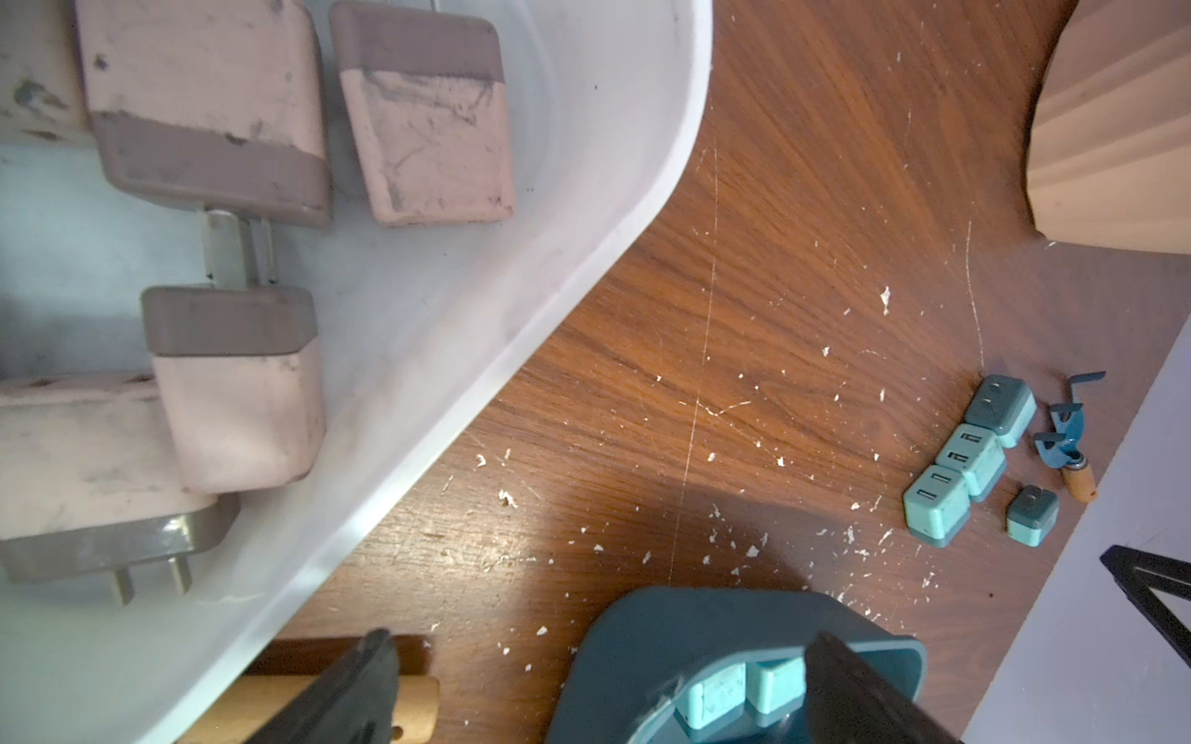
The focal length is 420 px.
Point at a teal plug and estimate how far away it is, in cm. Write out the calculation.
Position in the image: (936, 502)
Edges: (912, 484), (962, 526)
Size in the image = √((962 - 912)² + (526 - 484)²) = 65 px
True size ≈ 4.7 cm
Distance from the camera = focal length × true size / size in the image = 420 × 4.7 / 65 = 30.4 cm
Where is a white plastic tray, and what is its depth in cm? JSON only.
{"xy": [589, 66], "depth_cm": 13.1}
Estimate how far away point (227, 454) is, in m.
0.098
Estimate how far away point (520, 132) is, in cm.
14.2
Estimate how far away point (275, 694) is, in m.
0.147
